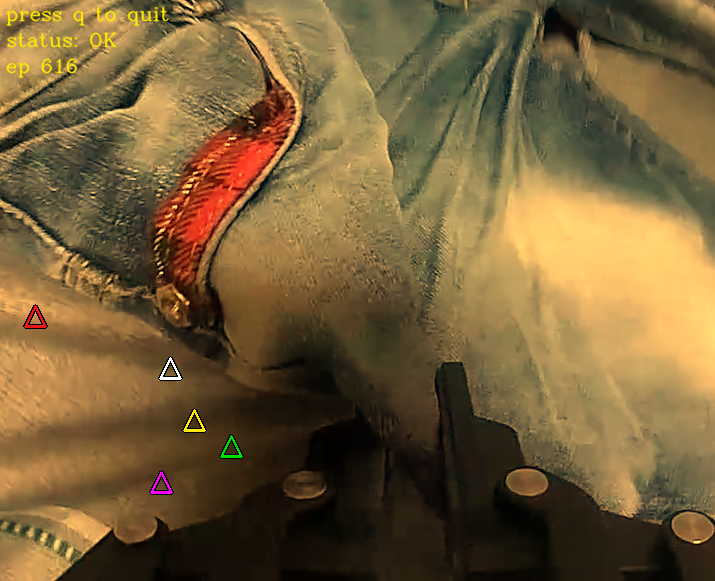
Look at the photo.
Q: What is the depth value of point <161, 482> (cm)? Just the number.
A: 16.0
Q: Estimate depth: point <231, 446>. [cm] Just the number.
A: 17.2
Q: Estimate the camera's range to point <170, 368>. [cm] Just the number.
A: 17.6
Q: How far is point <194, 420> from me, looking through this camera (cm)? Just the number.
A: 17.2
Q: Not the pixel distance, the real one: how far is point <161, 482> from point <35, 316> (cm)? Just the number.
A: 6.9
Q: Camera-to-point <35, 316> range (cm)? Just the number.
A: 16.2
